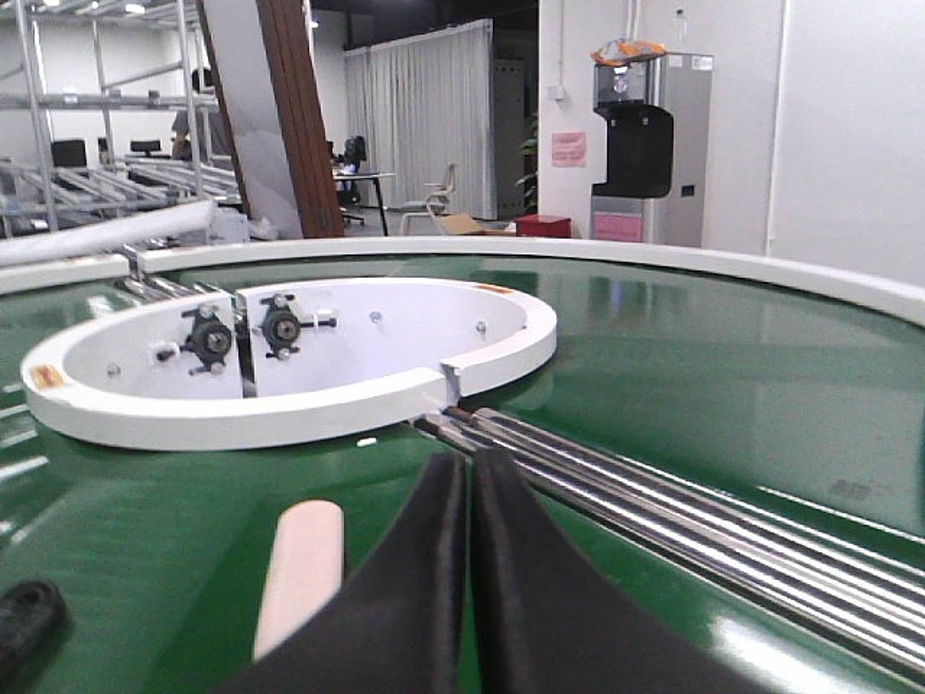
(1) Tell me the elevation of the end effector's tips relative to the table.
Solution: 21.0cm
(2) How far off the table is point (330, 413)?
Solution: 2.9cm
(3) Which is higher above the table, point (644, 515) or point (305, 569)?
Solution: Point (305, 569)
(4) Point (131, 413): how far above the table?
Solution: 3.8cm
